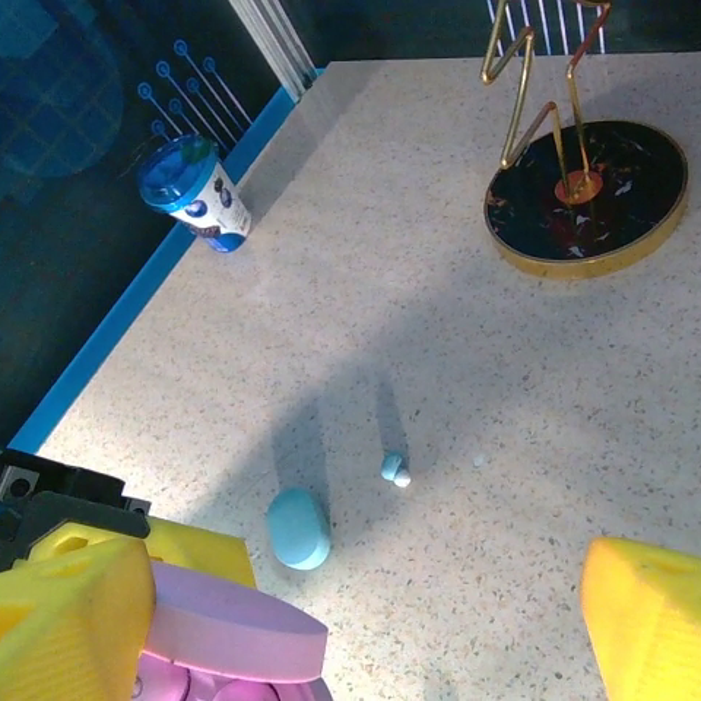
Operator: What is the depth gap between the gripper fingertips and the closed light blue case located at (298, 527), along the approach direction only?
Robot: 24.5 cm
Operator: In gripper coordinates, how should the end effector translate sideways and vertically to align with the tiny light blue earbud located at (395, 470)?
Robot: 2.5 cm to the right; 18.5 cm down
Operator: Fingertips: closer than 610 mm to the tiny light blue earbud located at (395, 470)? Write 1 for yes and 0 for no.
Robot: 1
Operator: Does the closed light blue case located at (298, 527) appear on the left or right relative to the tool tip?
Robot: Left
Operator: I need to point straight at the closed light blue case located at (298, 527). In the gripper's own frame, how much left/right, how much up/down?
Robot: 4.4 cm to the left; 21.9 cm down
